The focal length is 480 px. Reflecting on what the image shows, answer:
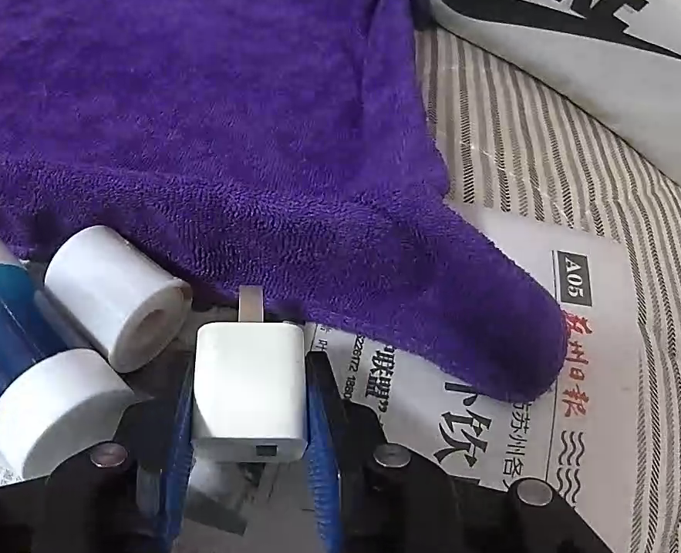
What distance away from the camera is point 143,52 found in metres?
0.198

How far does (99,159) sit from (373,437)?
0.456 feet

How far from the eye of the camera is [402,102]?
14.8 centimetres

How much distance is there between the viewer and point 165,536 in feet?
0.211

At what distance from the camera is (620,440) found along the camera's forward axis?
0.125 m

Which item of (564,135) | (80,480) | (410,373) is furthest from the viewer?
(564,135)

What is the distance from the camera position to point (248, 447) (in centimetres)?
10.1

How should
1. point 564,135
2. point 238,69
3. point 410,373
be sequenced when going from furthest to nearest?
point 564,135
point 238,69
point 410,373

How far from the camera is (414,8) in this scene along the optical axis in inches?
9.25

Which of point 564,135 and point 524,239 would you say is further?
point 564,135

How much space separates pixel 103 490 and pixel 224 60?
19.2 cm

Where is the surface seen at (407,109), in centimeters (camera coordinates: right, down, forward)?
(2.3, -5.3, 14.6)

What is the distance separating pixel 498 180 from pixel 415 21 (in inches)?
4.79

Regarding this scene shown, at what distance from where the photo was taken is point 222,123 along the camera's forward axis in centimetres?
17.5

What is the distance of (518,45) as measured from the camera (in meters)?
0.222

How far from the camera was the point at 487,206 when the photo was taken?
177 millimetres

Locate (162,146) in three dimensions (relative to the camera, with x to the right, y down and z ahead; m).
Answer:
(-0.066, -0.049, 0.164)

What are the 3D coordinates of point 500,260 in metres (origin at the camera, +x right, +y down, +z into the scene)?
(0.041, -0.003, 0.116)

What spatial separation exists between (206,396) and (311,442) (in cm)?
2.5

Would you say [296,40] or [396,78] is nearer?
[396,78]

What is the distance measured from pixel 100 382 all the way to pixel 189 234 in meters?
0.045

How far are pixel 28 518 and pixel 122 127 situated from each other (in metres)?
0.152

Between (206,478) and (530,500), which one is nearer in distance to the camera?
(530,500)
